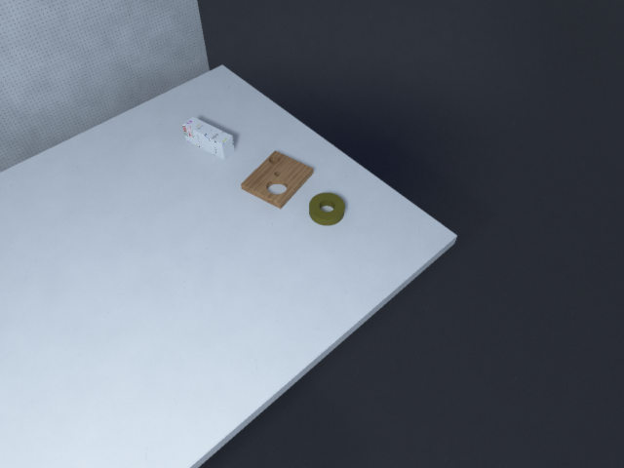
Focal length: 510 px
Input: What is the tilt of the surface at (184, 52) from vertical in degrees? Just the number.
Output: 0
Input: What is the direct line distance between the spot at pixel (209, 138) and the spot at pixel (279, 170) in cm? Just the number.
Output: 16.7
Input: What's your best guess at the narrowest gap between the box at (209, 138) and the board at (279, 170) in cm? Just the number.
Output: 8.2
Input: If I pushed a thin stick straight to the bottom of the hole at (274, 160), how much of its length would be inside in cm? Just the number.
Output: 1.3
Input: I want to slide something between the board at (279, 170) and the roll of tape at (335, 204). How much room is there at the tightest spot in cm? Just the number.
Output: 4.5
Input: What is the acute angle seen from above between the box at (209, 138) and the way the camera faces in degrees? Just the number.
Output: 57
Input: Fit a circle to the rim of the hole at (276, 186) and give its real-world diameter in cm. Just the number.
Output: 4.3
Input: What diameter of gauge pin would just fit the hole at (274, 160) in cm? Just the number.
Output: 2.2
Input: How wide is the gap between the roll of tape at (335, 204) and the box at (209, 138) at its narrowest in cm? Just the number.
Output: 22.8
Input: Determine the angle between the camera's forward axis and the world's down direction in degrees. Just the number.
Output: 38
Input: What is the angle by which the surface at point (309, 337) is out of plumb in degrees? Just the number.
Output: 90
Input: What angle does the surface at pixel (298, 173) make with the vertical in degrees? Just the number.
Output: 90
